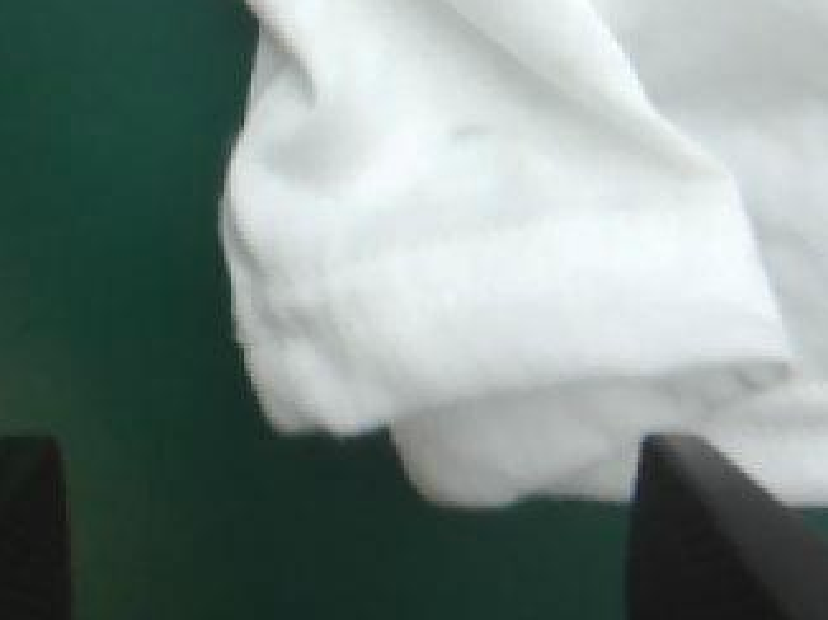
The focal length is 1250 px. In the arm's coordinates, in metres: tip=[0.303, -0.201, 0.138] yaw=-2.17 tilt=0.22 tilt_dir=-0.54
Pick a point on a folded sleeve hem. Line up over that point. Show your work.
Folded sleeve hem: at (521, 336)
Spot straight below the gripper: (360, 400)
Error right in the picture ≈ 0.020 m
Error up in the picture ≈ 0.008 m
Picture right, in the arm's axes = (cos(yaw), sin(yaw)) = (cos(-2.17), sin(-2.17)) = (-0.564, -0.826)
Picture up, in the arm's axes = (-sin(yaw), cos(yaw)) = (0.826, -0.564)
Move = error right × picture right + error up × picture up = 0.020 × (-0.564, -0.826) + 0.008 × (0.826, -0.564) = (-0.005, -0.021) m
Goal = tip + move = (0.303, -0.201) + (-0.005, -0.021) = (0.298, -0.222) m
Length of the move = √((-0.005)² + (-0.021)²) = 0.022 m
Lined up to begin with (within 0.02 m)? 0.022 ≥ 0.02, so no
